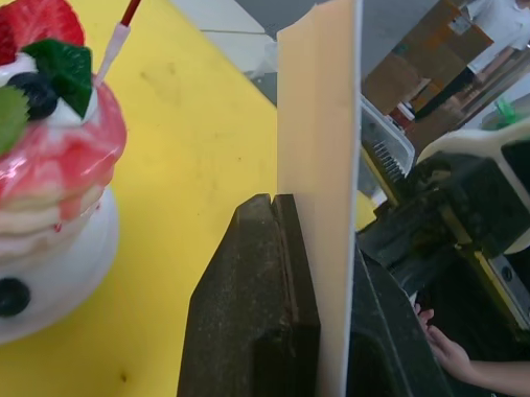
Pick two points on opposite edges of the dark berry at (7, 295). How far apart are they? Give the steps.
True size ≈ 1.3 cm
Edges: (7, 278), (7, 316)
Size in pixels = 316 - 278 = 38 px
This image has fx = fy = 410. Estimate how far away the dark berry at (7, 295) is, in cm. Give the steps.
Depth = focal length * true size / size in pixels = 410 * 1.3 / 38 = 14.0 cm
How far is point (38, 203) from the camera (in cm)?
12.8
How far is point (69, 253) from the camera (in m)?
0.170
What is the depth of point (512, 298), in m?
0.170
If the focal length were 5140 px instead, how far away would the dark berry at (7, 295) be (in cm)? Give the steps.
Depth = focal length * true size / size in pixels = 5140 * 1.3 / 38 = 175.8 cm
